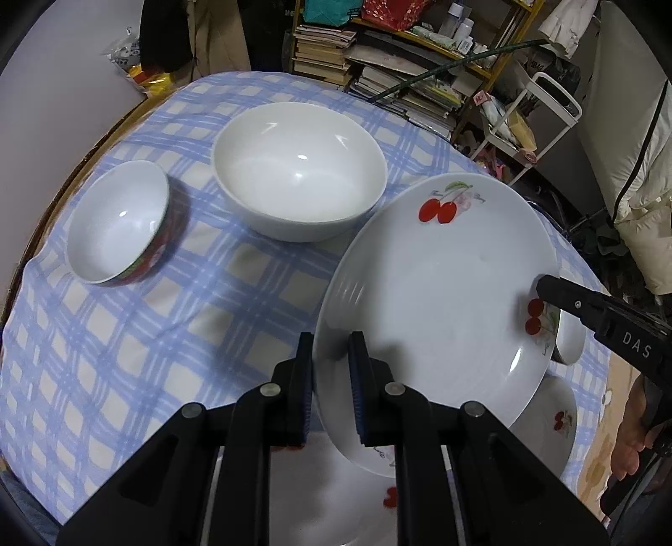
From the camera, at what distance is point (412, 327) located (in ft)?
0.468

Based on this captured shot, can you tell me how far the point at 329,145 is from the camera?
21.9 cm

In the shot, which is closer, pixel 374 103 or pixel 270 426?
pixel 270 426

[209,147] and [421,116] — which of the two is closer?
[209,147]

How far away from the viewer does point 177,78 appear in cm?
60.1

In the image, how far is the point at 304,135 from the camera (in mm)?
214

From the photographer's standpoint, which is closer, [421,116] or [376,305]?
[376,305]

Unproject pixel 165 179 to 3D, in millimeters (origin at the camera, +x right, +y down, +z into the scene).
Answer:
(-126, -71, 158)

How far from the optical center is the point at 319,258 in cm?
21.3

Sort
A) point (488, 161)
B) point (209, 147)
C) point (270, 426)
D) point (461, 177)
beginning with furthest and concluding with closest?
point (488, 161), point (209, 147), point (461, 177), point (270, 426)

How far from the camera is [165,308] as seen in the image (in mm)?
170

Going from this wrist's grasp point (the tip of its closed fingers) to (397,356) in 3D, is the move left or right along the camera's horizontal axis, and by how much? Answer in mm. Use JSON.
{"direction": "right", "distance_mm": 37}

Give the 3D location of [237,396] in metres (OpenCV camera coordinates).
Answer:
(-0.071, 0.092, 0.170)

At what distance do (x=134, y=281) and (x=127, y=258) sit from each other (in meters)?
0.026

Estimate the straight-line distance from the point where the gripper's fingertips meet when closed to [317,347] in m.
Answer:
0.028

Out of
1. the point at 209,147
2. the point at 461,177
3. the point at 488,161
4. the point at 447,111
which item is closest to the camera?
the point at 461,177

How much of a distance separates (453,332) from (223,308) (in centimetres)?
16.4

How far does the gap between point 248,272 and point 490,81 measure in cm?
91.0

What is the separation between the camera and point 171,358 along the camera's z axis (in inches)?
6.44

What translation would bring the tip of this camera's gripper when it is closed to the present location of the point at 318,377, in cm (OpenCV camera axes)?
(-0.6, 0.8, -2.9)

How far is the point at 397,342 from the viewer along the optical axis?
0.139m

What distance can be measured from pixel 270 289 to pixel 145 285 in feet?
0.360

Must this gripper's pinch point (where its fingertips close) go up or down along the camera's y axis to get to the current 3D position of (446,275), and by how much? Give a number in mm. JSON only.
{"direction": "up", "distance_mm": 33}

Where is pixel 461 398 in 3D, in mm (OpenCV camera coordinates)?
(87, 84, 144)

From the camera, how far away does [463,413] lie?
0.062m

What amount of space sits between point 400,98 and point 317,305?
93.1 centimetres
